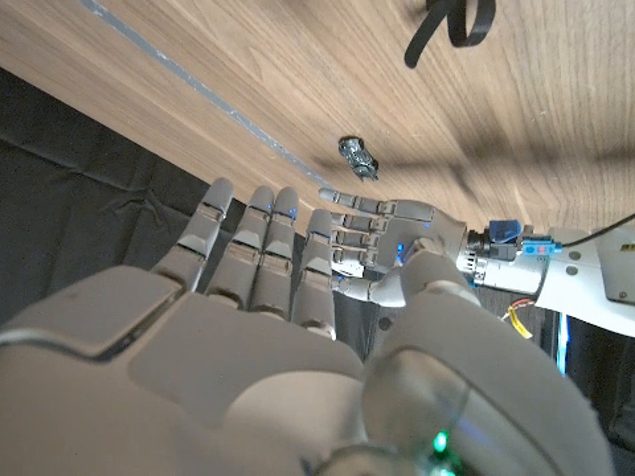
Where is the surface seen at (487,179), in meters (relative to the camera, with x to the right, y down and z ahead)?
(0.212, -0.068, 0.393)

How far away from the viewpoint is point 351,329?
0.916 m

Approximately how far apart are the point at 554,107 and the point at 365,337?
79.3 centimetres

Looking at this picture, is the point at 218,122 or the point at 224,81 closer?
the point at 224,81

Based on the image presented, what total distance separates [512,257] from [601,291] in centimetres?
6.8

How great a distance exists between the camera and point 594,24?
210 mm

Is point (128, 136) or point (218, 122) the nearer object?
point (218, 122)

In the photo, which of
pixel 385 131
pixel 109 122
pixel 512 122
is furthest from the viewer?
pixel 109 122

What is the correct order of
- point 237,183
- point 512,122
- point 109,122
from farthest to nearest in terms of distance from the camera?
point 237,183 → point 109,122 → point 512,122

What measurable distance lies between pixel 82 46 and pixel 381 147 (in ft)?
1.180

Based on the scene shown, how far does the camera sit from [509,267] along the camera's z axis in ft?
0.977

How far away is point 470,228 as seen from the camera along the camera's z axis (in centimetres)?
53.0

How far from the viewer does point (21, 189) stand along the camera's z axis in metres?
0.420

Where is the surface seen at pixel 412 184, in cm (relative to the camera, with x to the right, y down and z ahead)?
(13.6, -7.1, 44.5)

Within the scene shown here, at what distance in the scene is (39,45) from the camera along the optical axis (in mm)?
324

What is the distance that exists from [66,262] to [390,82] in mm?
542

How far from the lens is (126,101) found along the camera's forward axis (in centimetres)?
39.6

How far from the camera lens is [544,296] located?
11.58 inches

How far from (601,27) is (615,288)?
7.28 inches

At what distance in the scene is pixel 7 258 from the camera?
0.402 meters

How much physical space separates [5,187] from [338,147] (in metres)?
0.498

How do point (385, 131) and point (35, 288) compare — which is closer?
point (385, 131)

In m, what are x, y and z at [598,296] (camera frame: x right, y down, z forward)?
(0.236, 0.047, 0.269)
